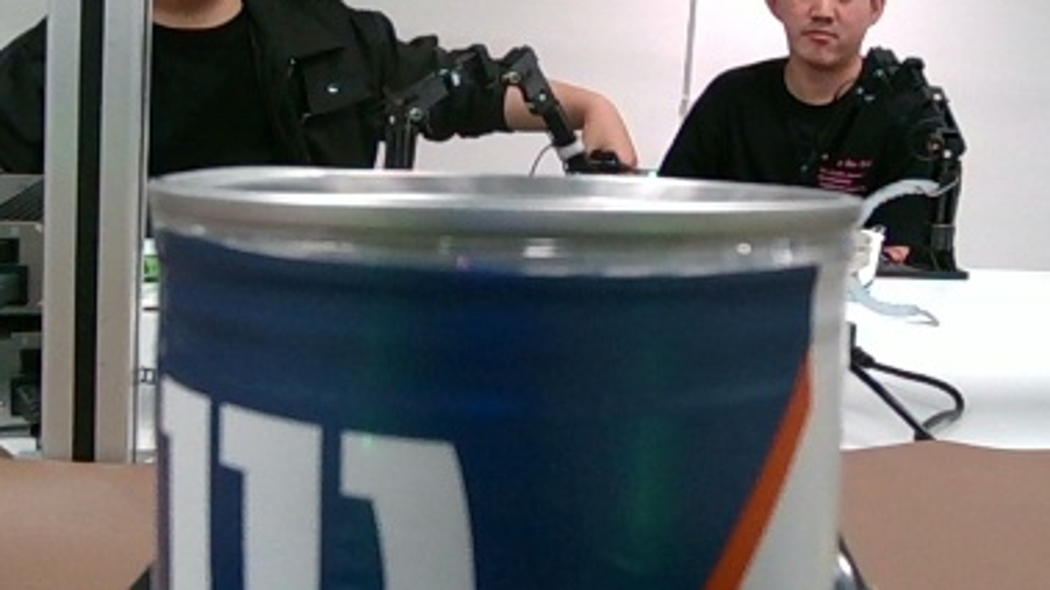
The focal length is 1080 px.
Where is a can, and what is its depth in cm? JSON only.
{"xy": [497, 458], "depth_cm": 8.8}
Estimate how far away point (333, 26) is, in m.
1.452
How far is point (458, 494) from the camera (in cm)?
8.8
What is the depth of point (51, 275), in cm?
49.8
